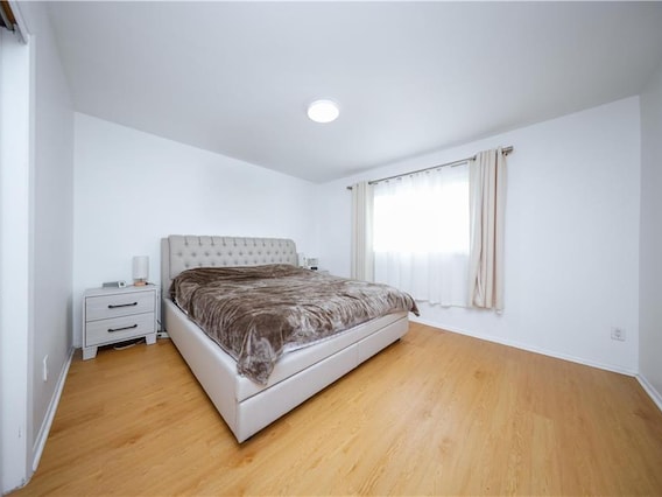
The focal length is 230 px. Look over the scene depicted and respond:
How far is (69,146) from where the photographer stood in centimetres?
199

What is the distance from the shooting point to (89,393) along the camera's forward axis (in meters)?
1.55

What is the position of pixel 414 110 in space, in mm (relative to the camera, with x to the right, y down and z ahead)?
(790, -1338, 2258)

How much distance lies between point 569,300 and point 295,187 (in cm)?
396

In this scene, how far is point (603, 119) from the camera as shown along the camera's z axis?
87.8 inches

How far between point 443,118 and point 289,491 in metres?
3.08

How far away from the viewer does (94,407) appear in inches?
56.0

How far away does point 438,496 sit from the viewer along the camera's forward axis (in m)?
1.03

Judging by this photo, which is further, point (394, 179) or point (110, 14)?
point (394, 179)

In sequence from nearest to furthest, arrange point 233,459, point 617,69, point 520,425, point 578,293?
point 233,459, point 520,425, point 617,69, point 578,293

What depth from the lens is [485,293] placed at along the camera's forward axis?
9.06ft

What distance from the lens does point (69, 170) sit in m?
1.97

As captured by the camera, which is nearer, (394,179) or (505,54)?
(505,54)

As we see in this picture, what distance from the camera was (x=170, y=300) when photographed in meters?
2.56

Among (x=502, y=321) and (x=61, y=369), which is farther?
(x=502, y=321)

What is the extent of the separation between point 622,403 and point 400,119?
9.41 feet

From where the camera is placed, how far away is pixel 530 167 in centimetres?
257

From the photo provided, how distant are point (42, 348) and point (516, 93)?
150 inches

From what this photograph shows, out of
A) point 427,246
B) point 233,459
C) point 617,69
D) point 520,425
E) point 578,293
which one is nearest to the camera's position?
point 233,459

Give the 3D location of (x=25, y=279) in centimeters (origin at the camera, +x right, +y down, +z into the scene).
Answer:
(-135, 13, 94)

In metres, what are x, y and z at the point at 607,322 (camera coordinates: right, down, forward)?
(2.52, 0.68, 2.22)

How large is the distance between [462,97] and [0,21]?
111 inches

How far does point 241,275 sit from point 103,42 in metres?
2.18
